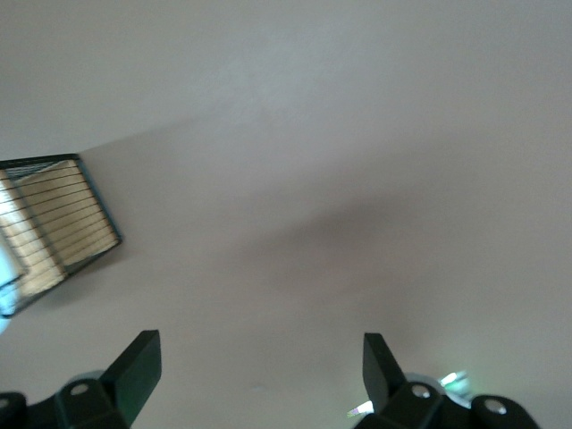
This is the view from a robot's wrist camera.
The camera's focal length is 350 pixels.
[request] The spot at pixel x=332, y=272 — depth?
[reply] 0.58 m
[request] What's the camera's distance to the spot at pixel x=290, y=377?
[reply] 0.64 m
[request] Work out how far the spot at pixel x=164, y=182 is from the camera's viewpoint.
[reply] 0.55 m
